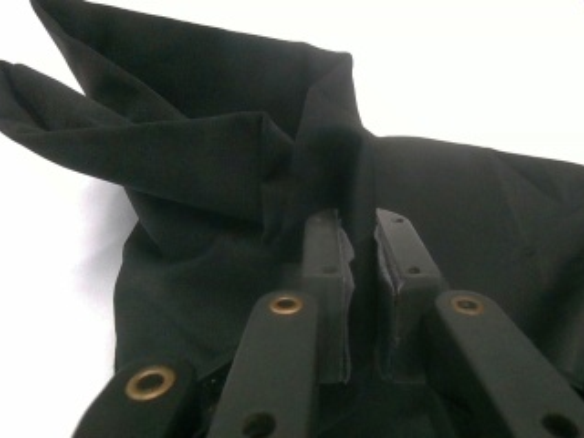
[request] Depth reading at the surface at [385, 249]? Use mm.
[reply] 87
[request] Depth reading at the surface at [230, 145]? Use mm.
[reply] 145
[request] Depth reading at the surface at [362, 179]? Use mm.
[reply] 102
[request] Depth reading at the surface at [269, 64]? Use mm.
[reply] 172
